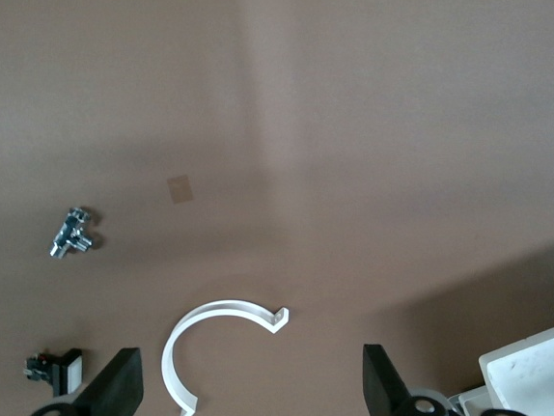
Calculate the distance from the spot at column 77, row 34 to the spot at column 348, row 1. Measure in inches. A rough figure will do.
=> 11 in
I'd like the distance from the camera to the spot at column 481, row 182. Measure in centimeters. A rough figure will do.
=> 43 cm
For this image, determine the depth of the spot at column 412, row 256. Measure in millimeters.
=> 448 mm
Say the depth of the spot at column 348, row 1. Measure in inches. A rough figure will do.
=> 15 in
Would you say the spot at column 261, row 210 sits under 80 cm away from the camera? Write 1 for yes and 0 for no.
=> 1
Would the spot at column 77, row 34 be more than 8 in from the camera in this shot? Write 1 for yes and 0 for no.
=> 1
